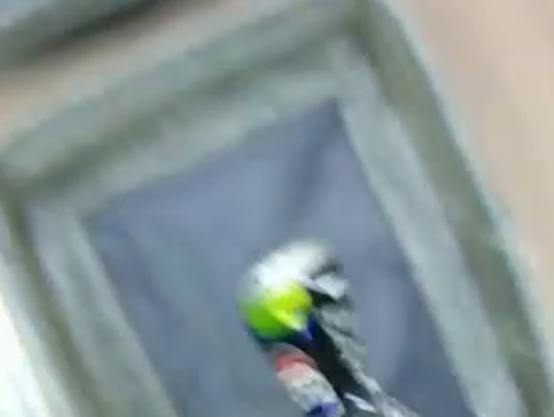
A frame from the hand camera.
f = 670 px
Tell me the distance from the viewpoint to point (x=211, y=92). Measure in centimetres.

Roughly 34.6 cm.

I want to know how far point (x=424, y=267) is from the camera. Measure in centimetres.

Point (x=424, y=267) sits about 36.9 cm away.

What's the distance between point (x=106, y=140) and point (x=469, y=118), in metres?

Estimated: 0.208 m.

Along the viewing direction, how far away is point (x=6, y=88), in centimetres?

I'd say 37.8 cm.

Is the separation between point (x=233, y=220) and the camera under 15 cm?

No.

